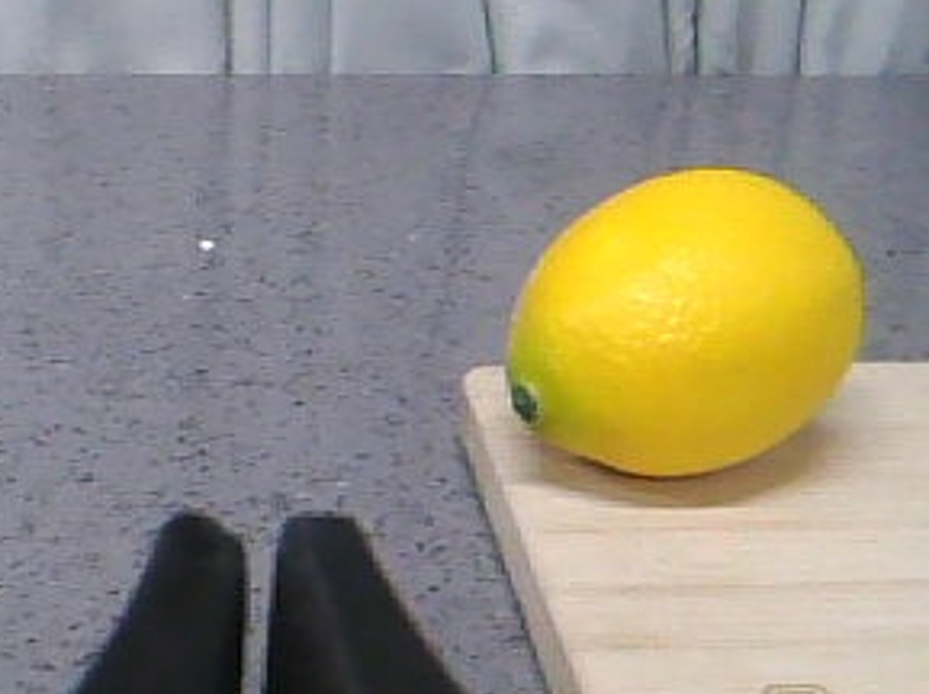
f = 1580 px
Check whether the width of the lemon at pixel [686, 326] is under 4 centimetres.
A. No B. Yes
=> A
